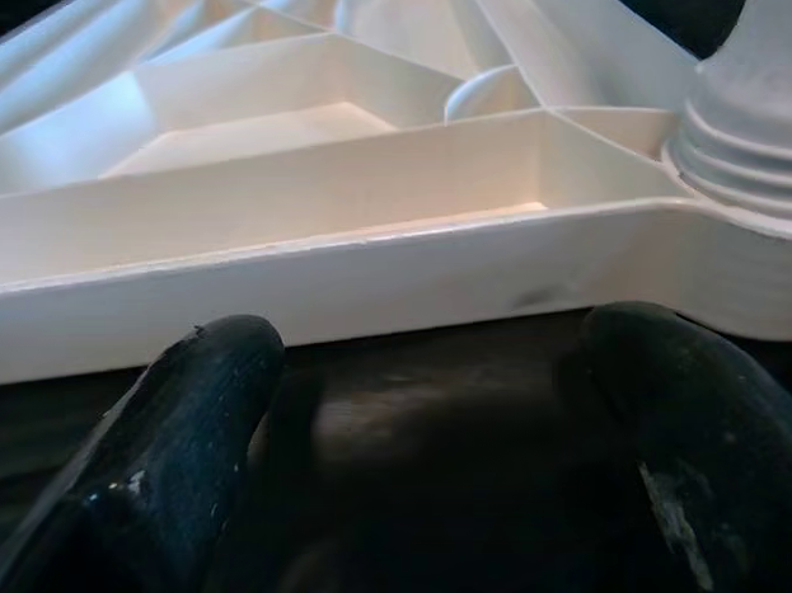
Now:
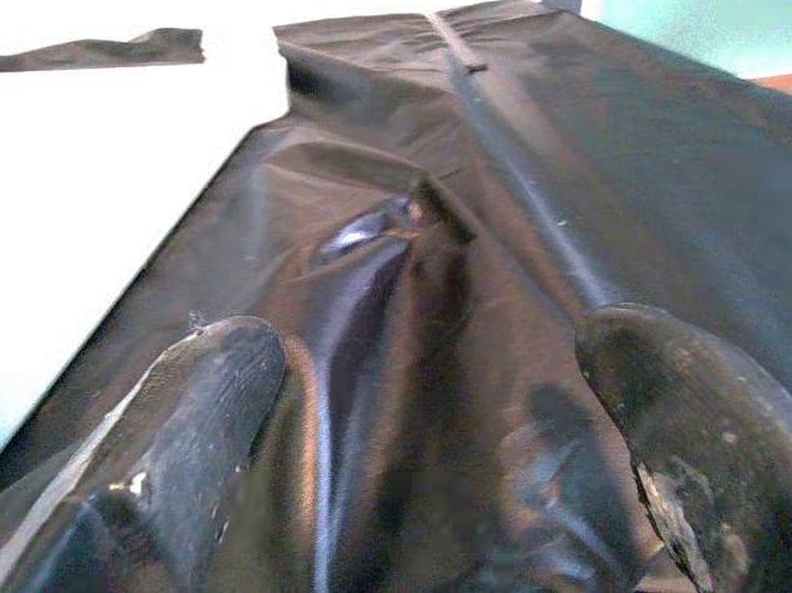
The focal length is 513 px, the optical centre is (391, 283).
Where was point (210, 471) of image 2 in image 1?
on the gripper
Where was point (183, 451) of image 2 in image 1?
on the gripper
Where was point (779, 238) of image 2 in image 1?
out of view
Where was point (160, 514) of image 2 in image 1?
on the gripper
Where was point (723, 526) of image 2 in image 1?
on the gripper
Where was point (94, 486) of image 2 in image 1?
on the gripper
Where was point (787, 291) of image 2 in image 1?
out of view
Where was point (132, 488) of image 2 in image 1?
on the gripper
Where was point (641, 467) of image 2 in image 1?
on the gripper
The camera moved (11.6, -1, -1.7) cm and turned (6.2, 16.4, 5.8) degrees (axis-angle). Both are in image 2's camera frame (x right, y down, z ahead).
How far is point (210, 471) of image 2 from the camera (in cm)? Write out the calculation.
In image 1: it moves with the camera, so can't triangulate
Estimated depth ≈ 6.9 cm
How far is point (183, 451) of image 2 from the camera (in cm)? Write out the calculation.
In image 1: it moves with the camera, so can't triangulate
Estimated depth ≈ 6.3 cm
